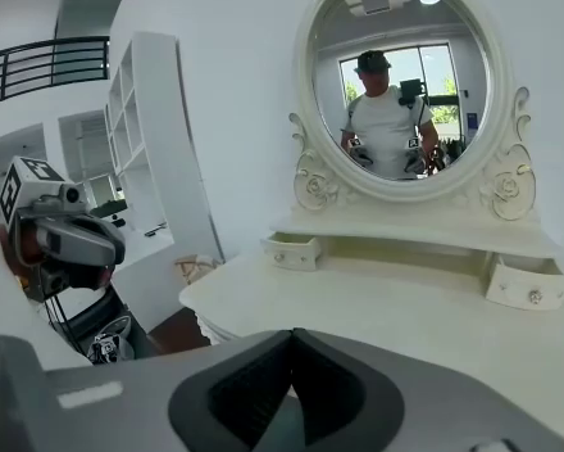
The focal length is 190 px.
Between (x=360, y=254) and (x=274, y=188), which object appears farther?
(x=274, y=188)

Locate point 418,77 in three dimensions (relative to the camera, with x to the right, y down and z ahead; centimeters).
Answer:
(34.7, -39.7, 37.4)

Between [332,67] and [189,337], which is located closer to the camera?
[332,67]

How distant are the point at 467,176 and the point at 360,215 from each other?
0.297 metres

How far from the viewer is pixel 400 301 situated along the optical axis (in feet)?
1.049

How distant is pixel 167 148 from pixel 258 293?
3.064 ft

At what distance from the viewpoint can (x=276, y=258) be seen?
20.37 inches

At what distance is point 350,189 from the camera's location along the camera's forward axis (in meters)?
0.541

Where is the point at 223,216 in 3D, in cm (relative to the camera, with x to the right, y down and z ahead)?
(-32.6, -5.6, 106.8)

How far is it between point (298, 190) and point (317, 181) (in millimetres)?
78

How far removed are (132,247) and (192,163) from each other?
0.654m

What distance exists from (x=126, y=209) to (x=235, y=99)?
6.043ft

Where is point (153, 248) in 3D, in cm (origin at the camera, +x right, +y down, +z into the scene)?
(-70.7, 11.3, 95.9)

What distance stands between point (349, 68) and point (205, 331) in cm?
85.7

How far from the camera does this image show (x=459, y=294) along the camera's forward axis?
11.13 inches

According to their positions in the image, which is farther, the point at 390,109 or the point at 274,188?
the point at 274,188

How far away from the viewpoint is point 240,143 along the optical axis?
2.641 feet

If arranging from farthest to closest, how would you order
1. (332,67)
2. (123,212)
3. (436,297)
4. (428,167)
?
(123,212) > (332,67) > (428,167) > (436,297)

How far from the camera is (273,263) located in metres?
0.547

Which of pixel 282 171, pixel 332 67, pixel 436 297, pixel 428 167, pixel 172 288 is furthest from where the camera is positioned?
pixel 172 288

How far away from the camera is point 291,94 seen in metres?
0.581

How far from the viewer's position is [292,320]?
338mm

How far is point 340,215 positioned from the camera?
577 mm
